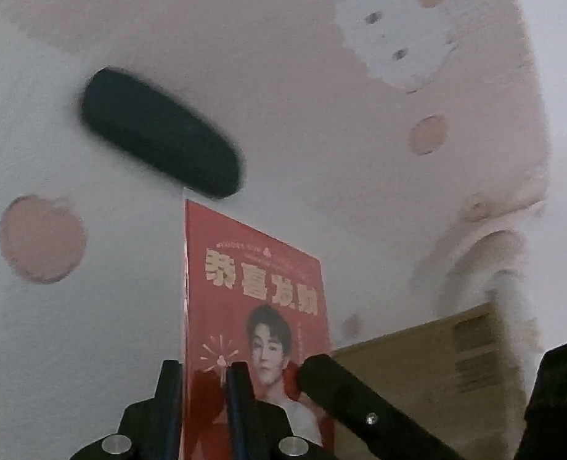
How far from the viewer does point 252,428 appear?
0.087 metres

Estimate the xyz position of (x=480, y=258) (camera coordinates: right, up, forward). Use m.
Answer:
(0.344, -0.039, 0.595)

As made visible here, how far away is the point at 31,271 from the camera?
0.182 m

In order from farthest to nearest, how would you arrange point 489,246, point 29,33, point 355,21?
1. point 489,246
2. point 355,21
3. point 29,33

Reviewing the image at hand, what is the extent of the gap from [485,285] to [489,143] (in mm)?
229

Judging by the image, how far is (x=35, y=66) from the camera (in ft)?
0.753

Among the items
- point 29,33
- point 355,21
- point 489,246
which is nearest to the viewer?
point 29,33

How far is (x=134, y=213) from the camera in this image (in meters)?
0.263

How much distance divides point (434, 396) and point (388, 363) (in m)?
0.058

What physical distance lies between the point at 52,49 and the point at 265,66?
0.199 metres

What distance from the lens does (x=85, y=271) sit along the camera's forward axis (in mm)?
213

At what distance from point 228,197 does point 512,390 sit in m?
0.302

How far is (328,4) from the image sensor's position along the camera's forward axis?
327mm

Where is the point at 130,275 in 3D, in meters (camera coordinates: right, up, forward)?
(-0.102, -0.030, 0.240)

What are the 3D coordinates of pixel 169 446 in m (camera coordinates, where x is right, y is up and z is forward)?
(-0.025, -0.051, 0.076)

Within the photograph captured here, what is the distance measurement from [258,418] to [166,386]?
0.029 meters

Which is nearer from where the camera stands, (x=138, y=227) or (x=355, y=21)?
(x=138, y=227)

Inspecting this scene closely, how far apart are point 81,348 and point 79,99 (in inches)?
7.54

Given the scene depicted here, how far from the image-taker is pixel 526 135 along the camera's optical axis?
0.526m

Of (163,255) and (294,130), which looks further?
(294,130)

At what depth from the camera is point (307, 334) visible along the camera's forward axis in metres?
0.163

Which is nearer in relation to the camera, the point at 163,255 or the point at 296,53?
the point at 163,255

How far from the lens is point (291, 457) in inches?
2.95
